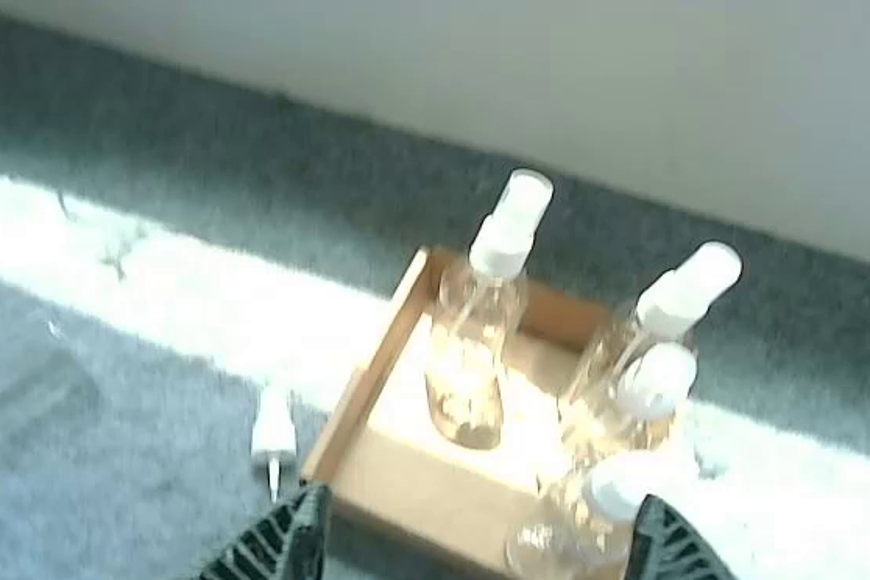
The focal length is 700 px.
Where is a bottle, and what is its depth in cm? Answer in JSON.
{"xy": [480, 292], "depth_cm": 31.5}
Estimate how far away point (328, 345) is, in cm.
39.9
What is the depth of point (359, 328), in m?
0.406
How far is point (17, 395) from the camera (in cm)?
37.6
